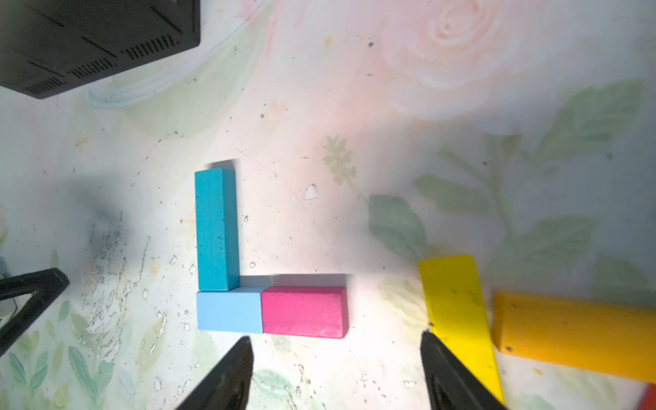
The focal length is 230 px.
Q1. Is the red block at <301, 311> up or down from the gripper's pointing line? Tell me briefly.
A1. Shift down.

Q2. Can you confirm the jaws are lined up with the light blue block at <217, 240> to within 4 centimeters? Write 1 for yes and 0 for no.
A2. 0

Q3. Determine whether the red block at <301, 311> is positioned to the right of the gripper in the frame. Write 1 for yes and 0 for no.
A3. 0

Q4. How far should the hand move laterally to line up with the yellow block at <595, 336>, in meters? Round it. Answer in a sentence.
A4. The arm's lateral step to align the jaws with the yellow block at <595, 336> is 0.13 meters right.

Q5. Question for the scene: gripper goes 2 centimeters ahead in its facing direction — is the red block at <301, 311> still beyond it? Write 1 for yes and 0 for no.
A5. 1

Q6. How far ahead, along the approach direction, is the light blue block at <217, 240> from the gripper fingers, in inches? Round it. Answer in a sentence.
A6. For the fingertips to be even with the light blue block at <217, 240>, the arm must advance 3 inches.

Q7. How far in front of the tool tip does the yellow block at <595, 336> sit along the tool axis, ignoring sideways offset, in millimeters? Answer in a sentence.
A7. The remaining forward travel before the fingers are even with the yellow block at <595, 336> is 13 millimeters.

